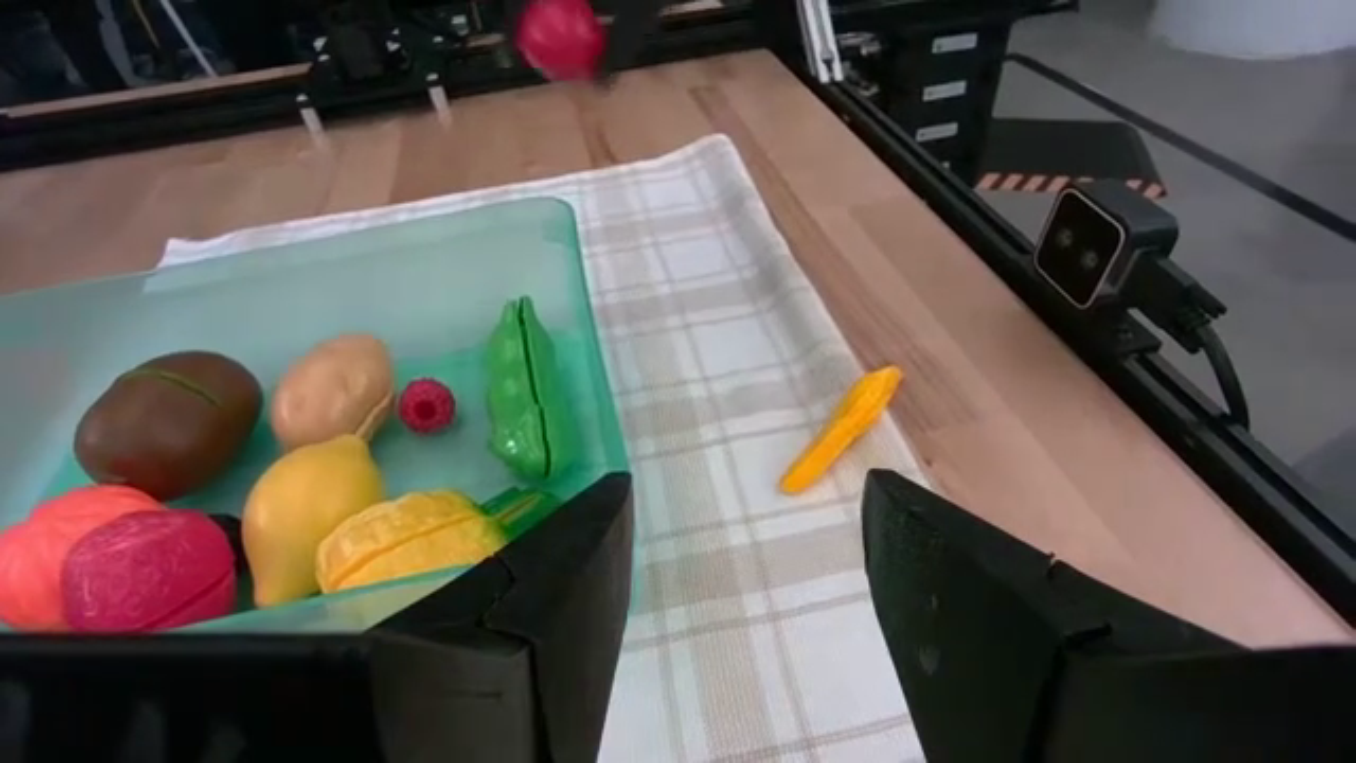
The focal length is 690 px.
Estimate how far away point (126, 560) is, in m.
0.201
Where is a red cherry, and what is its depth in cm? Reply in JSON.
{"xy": [554, 49], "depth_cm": 21.2}
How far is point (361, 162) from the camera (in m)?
0.515
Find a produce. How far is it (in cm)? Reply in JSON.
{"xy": [166, 424], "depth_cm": 25.3}
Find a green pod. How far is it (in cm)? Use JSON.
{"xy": [534, 437], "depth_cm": 24.9}
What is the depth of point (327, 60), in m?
0.606
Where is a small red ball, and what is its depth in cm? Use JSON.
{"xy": [426, 399], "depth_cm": 28.2}
